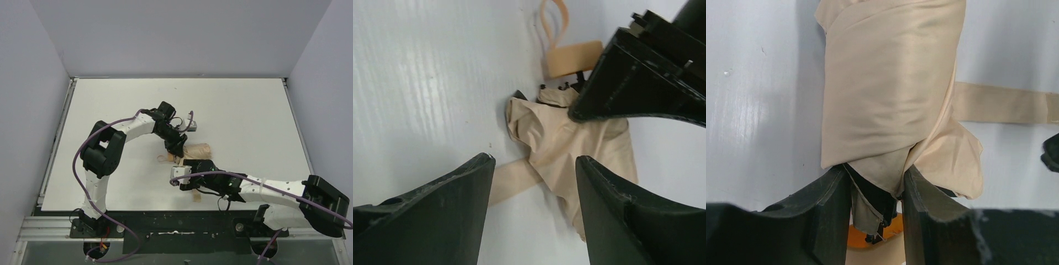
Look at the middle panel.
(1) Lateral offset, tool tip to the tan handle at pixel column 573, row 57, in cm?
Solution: right by 3.4
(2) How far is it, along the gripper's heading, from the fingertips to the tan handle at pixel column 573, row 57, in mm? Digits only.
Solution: 102
